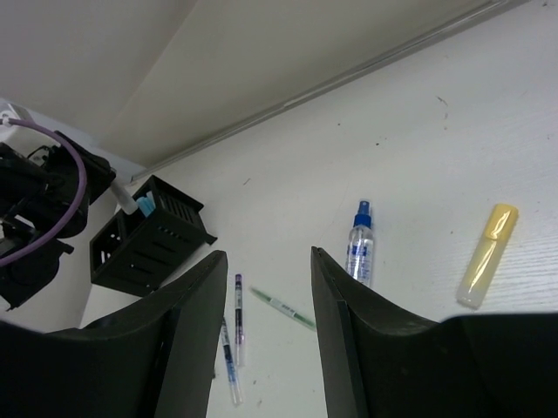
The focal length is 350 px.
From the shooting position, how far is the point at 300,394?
428 mm

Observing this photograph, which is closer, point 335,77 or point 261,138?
point 335,77

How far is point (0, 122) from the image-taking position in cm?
41.1

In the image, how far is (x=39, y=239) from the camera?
0.365 meters

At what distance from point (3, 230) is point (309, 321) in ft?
1.236

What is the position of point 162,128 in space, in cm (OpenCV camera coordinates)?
(-28.9, -20.4, 84.1)

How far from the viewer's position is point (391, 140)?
513 millimetres

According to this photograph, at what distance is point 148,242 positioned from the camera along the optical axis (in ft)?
1.900

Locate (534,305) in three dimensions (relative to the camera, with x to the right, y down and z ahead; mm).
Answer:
(248, 92, 333)

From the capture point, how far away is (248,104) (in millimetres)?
741

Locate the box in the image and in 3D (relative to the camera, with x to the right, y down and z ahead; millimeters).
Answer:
[149, 245], at (-223, 57, 584)

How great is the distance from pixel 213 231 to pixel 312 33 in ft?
1.294

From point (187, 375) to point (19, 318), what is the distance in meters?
0.890

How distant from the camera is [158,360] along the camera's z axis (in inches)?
2.50

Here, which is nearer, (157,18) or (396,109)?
(396,109)

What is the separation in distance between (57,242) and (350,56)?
54.8 cm

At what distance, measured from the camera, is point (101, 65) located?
0.681 metres

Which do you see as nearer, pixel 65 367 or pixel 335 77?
pixel 65 367
